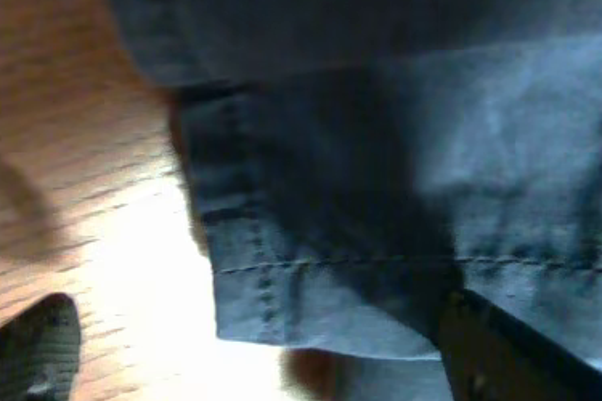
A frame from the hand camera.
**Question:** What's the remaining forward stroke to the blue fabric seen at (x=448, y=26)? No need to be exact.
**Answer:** ~3 centimeters

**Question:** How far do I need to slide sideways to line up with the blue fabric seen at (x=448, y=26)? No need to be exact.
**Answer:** right 4 centimeters

